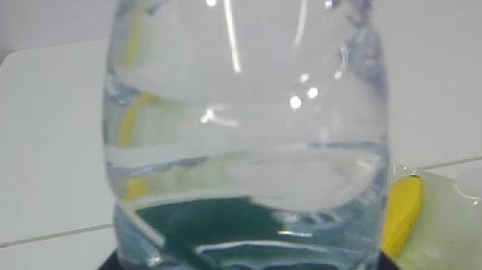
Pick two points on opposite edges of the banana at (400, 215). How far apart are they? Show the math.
Physical span ≈ 2.8 cm
Edge pixels: (386, 213), (416, 219)
Apparent span = sqrt((416 - 386)^2 + (219 - 213)^2) = 31 px
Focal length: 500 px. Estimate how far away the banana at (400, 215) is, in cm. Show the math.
Distance = focal length * physical span / apparent span = 500 * 2.8 / 31 = 45.2 cm
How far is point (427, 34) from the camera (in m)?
0.87
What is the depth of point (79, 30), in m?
0.97
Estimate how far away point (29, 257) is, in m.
0.50
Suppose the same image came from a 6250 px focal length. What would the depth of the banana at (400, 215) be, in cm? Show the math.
Distance = focal length * physical span / apparent span = 6250 * 2.8 / 31 = 564.5 cm
